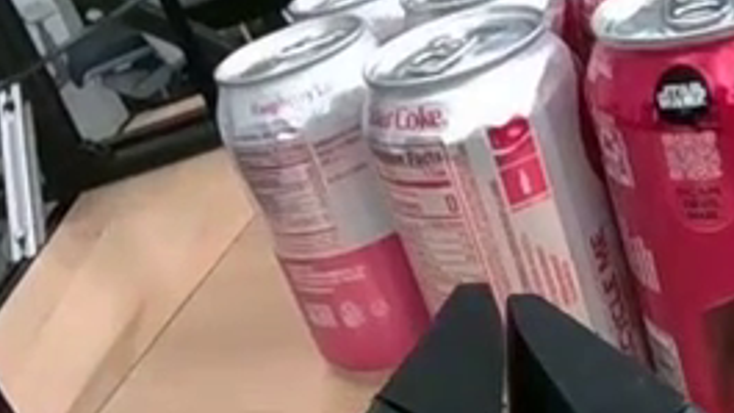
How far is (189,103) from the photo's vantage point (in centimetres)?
87.4

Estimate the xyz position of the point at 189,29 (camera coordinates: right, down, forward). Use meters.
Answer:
(-0.145, -0.147, 0.749)

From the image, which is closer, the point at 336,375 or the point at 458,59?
the point at 458,59

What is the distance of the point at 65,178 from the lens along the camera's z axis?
31.87 inches

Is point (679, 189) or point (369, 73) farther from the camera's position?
point (369, 73)

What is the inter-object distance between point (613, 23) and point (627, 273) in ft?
0.25

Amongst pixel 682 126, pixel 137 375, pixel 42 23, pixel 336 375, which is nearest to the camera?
pixel 682 126

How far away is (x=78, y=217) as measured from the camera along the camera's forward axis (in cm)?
75.4

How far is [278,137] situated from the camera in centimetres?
29.0

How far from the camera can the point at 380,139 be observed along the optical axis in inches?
9.73

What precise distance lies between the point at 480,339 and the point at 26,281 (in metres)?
0.64

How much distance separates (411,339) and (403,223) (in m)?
0.08

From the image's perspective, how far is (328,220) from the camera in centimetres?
30.3

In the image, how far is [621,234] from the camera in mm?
241

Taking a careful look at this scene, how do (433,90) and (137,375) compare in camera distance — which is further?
(137,375)

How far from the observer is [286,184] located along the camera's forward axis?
29.9 cm

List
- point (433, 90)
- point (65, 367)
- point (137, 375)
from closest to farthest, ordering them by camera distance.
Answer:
point (433, 90), point (137, 375), point (65, 367)

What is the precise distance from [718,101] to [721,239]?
1.55 inches

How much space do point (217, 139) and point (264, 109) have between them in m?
0.51

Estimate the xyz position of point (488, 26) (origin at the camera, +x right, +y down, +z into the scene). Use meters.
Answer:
(0.035, -0.052, 0.256)

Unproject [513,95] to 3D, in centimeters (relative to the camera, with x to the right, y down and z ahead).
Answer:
(3.8, -2.9, 22.9)

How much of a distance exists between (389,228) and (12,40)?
0.55m

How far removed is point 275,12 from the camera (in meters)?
1.16
